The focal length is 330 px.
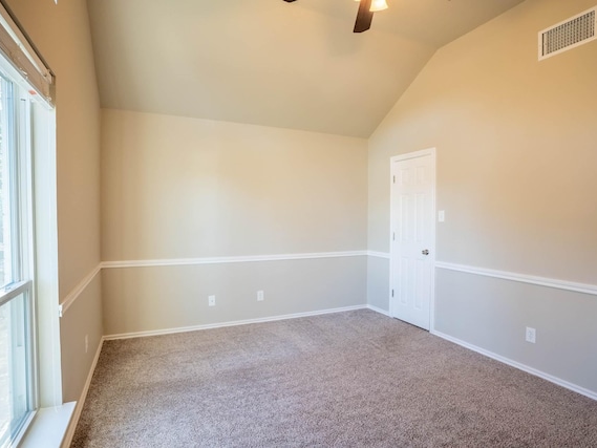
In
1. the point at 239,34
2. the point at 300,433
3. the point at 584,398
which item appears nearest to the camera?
the point at 300,433

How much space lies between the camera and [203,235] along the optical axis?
12.5 feet

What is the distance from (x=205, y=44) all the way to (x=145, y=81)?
28.9 inches

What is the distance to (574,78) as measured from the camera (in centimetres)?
255

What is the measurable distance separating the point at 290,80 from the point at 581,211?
2900 millimetres

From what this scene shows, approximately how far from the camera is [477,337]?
325 cm

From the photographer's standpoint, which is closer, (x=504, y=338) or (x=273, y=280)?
(x=504, y=338)

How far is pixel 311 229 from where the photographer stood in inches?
174

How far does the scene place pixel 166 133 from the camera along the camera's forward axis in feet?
11.9

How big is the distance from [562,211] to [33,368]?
148 inches

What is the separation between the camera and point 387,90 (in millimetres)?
4013

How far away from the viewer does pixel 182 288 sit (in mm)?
3720

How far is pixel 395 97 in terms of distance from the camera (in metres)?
4.12

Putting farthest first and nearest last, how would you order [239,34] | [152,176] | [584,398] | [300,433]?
[152,176] → [239,34] → [584,398] → [300,433]

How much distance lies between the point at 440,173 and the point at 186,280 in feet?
10.2

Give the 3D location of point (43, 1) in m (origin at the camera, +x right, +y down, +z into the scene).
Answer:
(-1.27, -1.11, 1.61)

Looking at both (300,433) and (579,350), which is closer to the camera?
(300,433)

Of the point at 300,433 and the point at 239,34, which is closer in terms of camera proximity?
the point at 300,433

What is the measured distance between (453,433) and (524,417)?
1.91 feet

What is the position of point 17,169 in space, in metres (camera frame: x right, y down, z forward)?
(-1.50, -0.29, 1.71)

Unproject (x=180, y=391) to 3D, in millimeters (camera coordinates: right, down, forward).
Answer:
(-892, 1272, 2458)

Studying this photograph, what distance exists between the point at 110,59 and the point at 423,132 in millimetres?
3326

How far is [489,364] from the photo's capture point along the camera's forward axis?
2972mm
